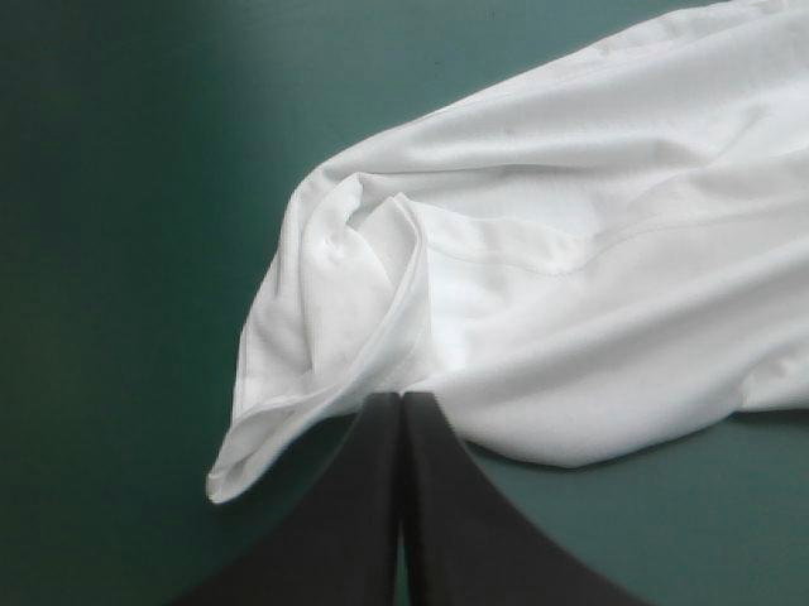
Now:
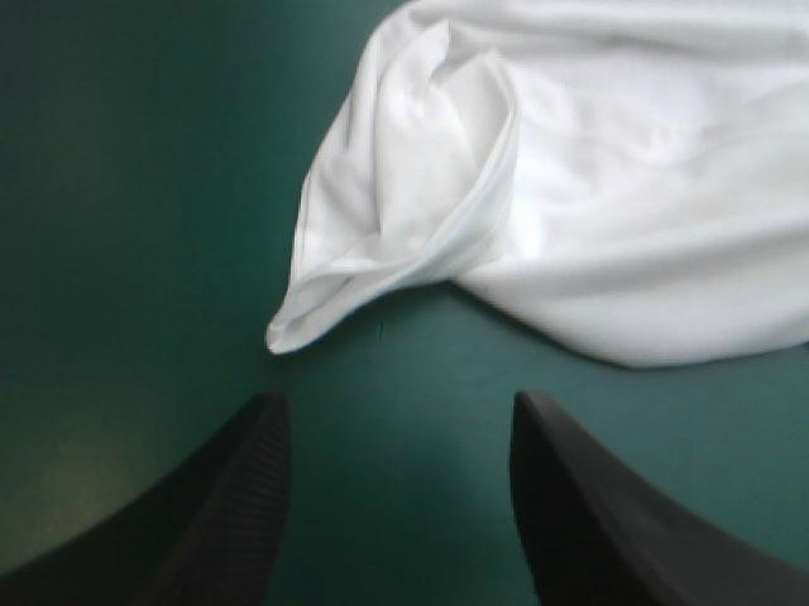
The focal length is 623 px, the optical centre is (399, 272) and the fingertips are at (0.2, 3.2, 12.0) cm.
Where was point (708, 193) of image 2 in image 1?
[605, 290]
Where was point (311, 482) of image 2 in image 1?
out of view
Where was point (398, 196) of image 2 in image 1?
[326, 331]
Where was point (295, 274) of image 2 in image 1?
[234, 420]
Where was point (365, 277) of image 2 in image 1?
[297, 409]
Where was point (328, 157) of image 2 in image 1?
[261, 306]
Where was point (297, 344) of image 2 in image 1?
[237, 490]
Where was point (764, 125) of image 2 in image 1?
[642, 223]
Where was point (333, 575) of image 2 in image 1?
out of view
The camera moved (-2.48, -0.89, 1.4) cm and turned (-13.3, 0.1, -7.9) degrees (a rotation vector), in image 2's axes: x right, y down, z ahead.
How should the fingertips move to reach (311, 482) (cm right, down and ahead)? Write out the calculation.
In image 1: out of view, so can't triangulate
Depth ≈ 18.5 cm
Right of the camera = (x − centre x) × depth ÷ focal length = (311 − 399) × 18.5 ÷ 623 = -2.6 cm
Down from the camera = (y − centre y) × depth ÷ focal length = (482 − 272) × 18.5 ÷ 623 = 6.2 cm
Offset = (right, down, depth) − fingertips = (-2.6, 6.2, 18.5) − (0.2, 3.2, 12.0) = (-2.8, 3.0, 6.5) cm
Would the fingertips close on that exact spot? no
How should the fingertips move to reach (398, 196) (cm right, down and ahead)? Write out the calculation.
In image 1: (326, 331)
Lens distortion: small
With the camera's turn undone = (326, 331) rotated by (13.3, -0.1, 7.9) degrees = (327, 175)
Disparity in x = 327 − 398 = -71 px
Pixels from centre = 327 − 399 = -72 px
Depth = (focal length × move right − pixels from centre × move ahead) ÷ disparity = (623 × (-2.48) − (-72) × 1.4) ÷ (-71) = (-1545.04 − (-100.8)) ÷ (-71) = -1444.24 ÷ (-71) = 20.3 cm
Right of the camera = (x − centre x) × depth ÷ focal length = (398 − 399) × 20.3 ÷ 623 = 0.0 cm
Down from the camera = (y − centre y) × depth ÷ focal length = (196 − 272) × 20.3 ÷ 623 = -2.5 cm
Offset = (right, down, depth) − fingertips = (0.0, -2.5, 20.3) − (0.2, 3.2, 12.0) = (-0.2, -5.7, 8.3) cm
Would the fingertips close on that exact spot? no
